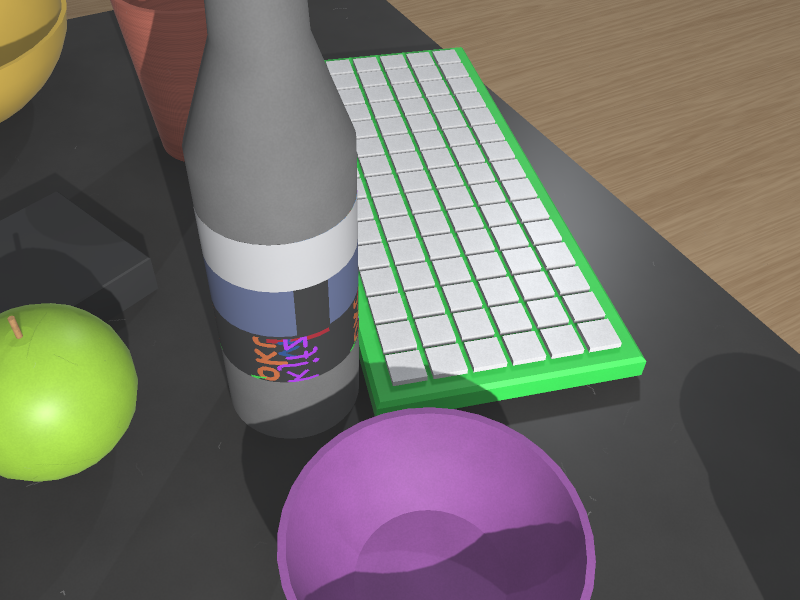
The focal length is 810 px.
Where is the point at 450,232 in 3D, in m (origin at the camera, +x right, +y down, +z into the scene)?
(0.027, -0.037, 0.438)

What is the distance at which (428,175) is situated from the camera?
0.473m

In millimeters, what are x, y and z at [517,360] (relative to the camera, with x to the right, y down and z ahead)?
(54, 28, 372)

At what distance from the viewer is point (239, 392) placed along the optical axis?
0.349m

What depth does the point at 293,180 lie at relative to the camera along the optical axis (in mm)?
261

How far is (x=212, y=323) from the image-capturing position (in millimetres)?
406

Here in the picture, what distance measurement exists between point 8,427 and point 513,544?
19.6 centimetres

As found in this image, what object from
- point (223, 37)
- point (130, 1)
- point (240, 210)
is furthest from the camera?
point (130, 1)

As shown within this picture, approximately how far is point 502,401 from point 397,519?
8.1cm

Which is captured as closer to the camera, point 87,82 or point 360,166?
point 360,166

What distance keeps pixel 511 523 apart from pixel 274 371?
11.2cm

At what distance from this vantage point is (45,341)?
0.308 meters

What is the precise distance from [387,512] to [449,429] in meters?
0.042

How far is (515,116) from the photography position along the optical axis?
0.545m

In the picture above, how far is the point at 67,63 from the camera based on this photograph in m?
0.576

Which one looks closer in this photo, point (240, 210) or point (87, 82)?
point (240, 210)

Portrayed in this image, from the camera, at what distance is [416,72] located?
21.59 inches
